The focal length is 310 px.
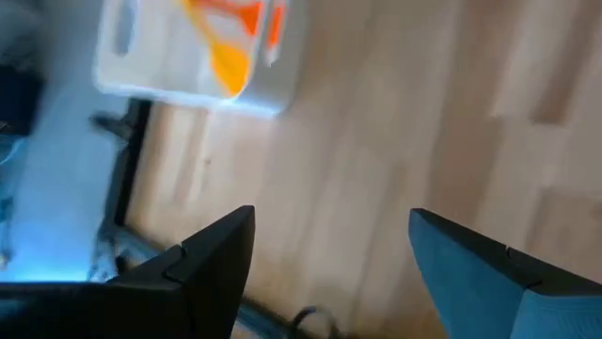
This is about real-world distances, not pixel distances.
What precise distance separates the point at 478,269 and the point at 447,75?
212 millimetres

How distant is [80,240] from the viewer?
186.2 centimetres

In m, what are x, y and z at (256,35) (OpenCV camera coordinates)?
(-0.035, -0.102, 0.226)

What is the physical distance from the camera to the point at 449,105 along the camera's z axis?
9.42 inches

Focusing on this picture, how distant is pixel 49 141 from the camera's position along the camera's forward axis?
2084 millimetres

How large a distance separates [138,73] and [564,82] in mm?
389

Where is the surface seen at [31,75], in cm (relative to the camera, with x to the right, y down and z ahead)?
(-192.1, -68.1, 213.2)

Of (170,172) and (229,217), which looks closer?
(229,217)

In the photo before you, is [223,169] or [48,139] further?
[48,139]

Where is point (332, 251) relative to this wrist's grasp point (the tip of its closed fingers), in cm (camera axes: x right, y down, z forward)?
(1.7, 5.4, 16.8)

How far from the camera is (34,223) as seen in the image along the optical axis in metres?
2.108

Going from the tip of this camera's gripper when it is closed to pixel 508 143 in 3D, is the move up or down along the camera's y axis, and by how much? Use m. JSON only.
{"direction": "up", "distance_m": 0.040}

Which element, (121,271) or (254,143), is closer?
(254,143)

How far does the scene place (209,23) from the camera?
0.992 ft

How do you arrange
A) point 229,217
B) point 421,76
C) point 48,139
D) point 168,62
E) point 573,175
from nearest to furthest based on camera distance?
point 229,217 → point 573,175 → point 421,76 → point 168,62 → point 48,139

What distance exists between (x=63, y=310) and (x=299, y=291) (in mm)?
274

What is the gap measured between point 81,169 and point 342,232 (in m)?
2.168

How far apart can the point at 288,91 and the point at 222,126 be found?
95 millimetres

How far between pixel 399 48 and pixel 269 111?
0.421 feet

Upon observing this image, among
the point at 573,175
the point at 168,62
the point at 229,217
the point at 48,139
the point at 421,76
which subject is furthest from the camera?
the point at 48,139

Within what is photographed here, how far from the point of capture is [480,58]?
231mm

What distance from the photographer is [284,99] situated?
289 mm

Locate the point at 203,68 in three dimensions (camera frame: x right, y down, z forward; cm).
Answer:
(-11.5, -12.0, 35.1)

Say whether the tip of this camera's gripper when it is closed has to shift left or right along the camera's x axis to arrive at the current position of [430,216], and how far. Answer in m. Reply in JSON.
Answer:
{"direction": "right", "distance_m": 0.030}

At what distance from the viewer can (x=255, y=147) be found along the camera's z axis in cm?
32.0

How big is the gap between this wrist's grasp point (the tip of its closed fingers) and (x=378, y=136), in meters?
0.171

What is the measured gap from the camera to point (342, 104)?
279mm
